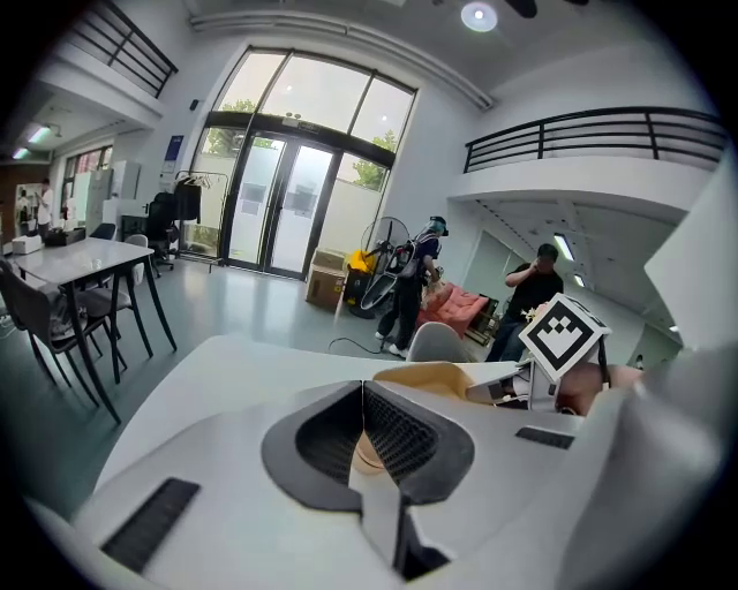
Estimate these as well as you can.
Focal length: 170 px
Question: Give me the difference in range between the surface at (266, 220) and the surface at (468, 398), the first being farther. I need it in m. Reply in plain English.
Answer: The depth offset of the surface at (266, 220) relative to the surface at (468, 398) is 2.43 m.

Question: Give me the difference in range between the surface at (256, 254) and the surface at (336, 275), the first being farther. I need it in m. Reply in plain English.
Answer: The depth offset of the surface at (256, 254) relative to the surface at (336, 275) is 0.37 m.

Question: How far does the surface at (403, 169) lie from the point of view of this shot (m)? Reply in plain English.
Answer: The surface at (403, 169) has a depth from the camera of 2.63 m.

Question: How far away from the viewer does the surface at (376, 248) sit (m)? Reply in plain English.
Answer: The range from the camera to the surface at (376, 248) is 2.35 m.

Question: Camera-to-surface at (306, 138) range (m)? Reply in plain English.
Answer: The surface at (306, 138) appears at a camera distance of 2.26 m.

